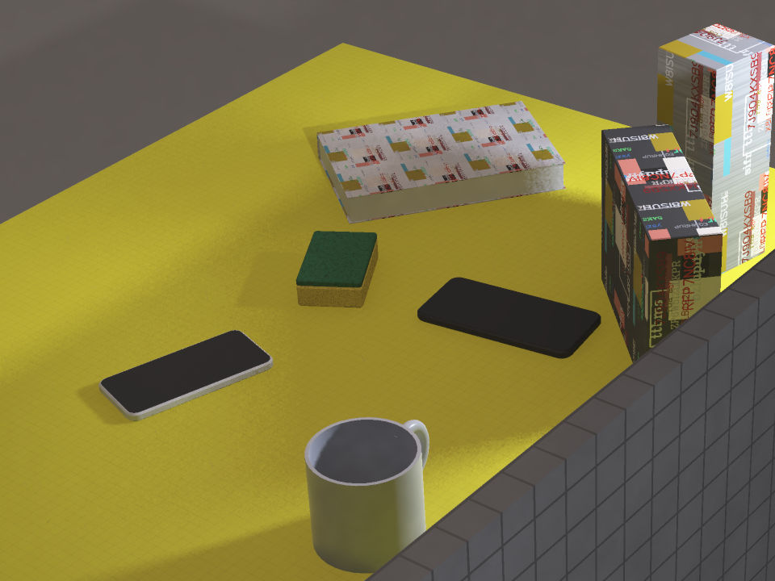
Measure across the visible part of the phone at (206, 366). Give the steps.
Real size ≈ 14.3 cm
Edge pixels: (112, 403), (259, 346)
Size in the image = √((259 − 112)² + (403 − 346)²) = 158 px
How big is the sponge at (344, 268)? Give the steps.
Real size ≈ 6.9 cm
Edge pixels: (301, 267), (374, 270)
Size in the image = √((374 − 301)² + (270 − 267)²) = 73 px
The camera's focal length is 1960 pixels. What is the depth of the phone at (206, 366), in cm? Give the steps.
Distance = focal length × real size / size in the image = 1960 × 14.3 / 158 = 177.4 cm
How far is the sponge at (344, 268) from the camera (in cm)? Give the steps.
Distance = focal length × real size / size in the image = 1960 × 6.9 / 73 = 185.3 cm
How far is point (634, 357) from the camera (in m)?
1.675
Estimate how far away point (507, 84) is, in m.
4.323
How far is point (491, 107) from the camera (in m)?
2.071
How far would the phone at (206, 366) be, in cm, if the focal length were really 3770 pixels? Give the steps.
Distance = focal length × real size / size in the image = 3770 × 14.3 / 158 = 341.2 cm
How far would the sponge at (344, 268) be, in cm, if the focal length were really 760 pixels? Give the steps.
Distance = focal length × real size / size in the image = 760 × 6.9 / 73 = 71.8 cm
